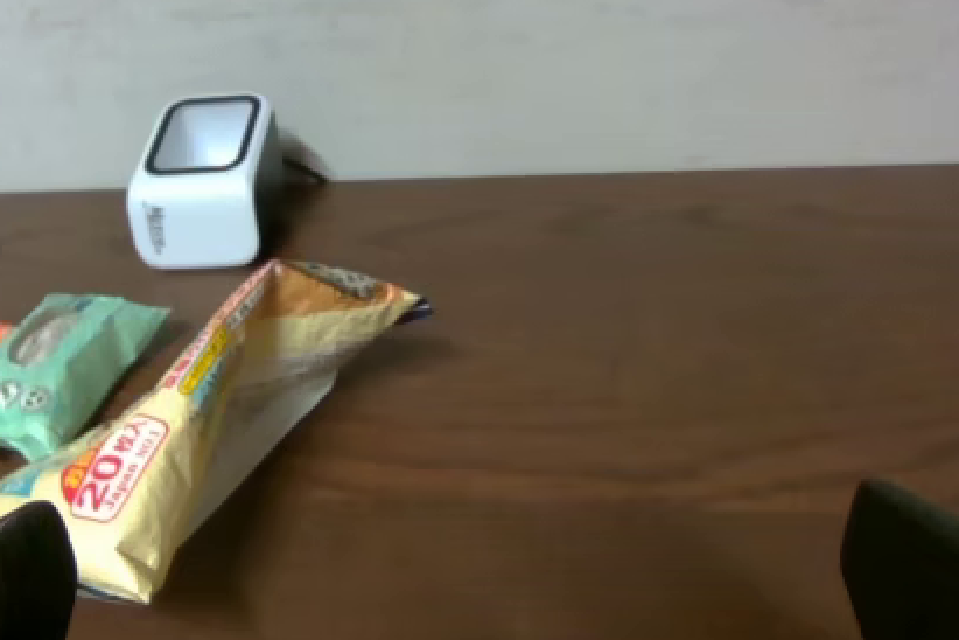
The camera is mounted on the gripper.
- Stitching this image onto the left end of a panorama, would the yellow snack bag seen at (148, 475) sit nearer the stitch line than the far edge?
a) yes
b) no
- b
- Which side should I shove the yellow snack bag seen at (148, 475) from, left or right, so it slides out of the frame across the more distant side edge?
a) left
b) right
- a
